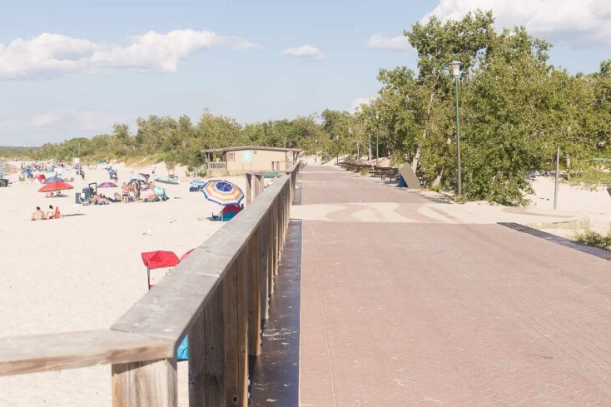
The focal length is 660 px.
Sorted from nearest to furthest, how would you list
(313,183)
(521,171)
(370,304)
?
(370,304) < (521,171) < (313,183)

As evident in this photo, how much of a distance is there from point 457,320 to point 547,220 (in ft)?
41.2

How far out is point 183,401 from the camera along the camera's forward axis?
7.25 metres

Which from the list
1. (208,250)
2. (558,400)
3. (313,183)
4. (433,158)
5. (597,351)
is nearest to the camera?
(208,250)

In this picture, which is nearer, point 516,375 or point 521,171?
point 516,375

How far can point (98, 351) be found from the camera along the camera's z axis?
5.16 feet

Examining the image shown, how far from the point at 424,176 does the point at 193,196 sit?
17062 millimetres

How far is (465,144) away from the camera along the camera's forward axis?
29.3 metres

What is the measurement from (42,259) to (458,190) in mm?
16241

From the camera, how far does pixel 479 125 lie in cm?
2773

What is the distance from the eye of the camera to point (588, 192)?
3330cm

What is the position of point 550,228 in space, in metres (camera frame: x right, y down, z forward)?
(6.25, 0.63, 17.15)

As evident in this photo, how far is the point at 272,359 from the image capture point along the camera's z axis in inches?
200

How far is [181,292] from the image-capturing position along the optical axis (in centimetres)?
213

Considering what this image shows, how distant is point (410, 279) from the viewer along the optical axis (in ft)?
32.4

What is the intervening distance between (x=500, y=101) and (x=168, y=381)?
88.8ft

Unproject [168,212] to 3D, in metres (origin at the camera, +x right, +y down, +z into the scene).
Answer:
(-7.25, 0.48, 34.76)

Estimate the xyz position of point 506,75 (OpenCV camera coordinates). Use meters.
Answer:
(9.34, -5.97, 30.82)

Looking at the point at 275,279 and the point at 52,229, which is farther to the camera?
the point at 52,229

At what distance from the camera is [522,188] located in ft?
85.8

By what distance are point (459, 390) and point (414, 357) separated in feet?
2.73

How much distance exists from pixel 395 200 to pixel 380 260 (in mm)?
15236
